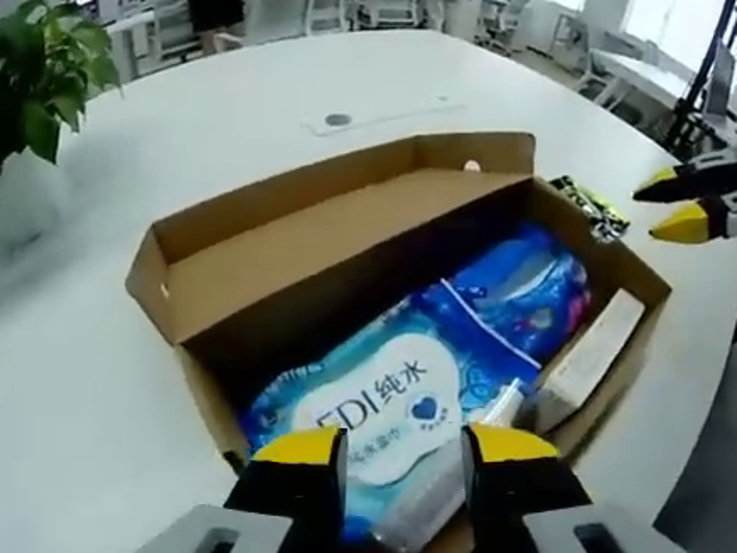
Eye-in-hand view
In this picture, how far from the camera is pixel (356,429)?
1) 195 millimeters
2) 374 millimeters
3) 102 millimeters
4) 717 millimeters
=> 1) 195 millimeters
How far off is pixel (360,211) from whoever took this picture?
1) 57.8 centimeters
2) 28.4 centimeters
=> 2) 28.4 centimeters
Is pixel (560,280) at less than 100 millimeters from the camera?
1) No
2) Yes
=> 1) No
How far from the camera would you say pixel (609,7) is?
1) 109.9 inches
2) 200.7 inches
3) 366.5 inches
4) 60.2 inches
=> 1) 109.9 inches
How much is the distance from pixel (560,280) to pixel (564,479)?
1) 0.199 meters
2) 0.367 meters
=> 1) 0.199 meters
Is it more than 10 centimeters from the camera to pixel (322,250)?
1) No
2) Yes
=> 2) Yes
